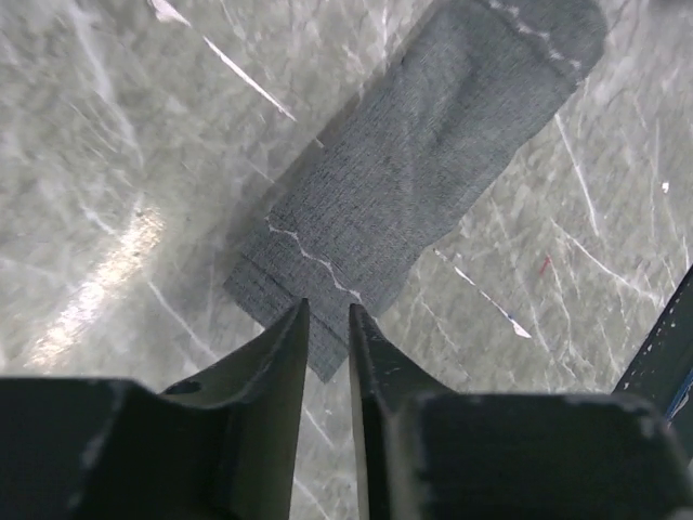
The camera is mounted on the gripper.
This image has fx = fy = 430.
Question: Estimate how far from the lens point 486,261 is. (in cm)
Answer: 29.5 centimetres.

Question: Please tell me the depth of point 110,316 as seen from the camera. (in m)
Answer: 0.222 metres.

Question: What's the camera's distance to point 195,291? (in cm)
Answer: 23.4 centimetres.

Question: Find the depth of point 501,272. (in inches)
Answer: 11.8 inches.

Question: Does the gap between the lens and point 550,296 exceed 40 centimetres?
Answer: No.

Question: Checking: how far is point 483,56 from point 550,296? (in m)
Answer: 0.178 metres.

